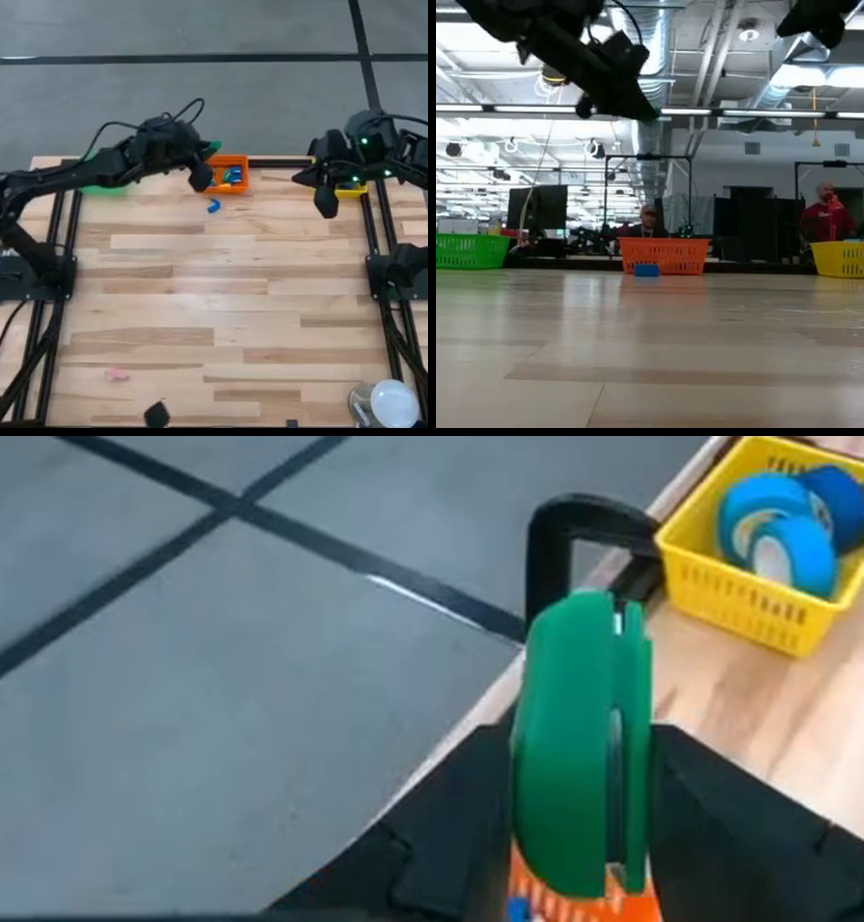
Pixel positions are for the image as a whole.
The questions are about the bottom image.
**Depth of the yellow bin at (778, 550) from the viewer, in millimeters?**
approximately 446 mm

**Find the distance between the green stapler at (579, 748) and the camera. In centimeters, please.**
approximately 9.8 cm

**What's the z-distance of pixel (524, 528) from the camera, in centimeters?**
approximately 194.6 cm

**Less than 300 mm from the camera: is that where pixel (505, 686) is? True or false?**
false

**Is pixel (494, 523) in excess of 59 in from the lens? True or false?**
true

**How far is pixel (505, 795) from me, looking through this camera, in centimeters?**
approximately 8.5 cm

